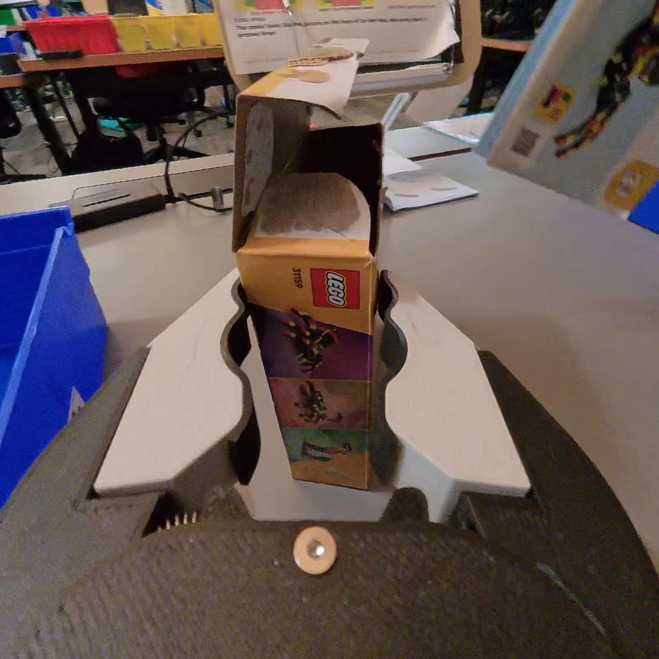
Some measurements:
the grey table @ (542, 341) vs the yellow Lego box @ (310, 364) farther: grey table
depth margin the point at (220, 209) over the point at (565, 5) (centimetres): 28.2
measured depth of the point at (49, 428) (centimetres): 16.4
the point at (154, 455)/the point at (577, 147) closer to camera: point at (154, 455)
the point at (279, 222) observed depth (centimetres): 11.2
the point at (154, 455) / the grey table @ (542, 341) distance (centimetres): 30.3
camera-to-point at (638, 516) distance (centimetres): 20.2
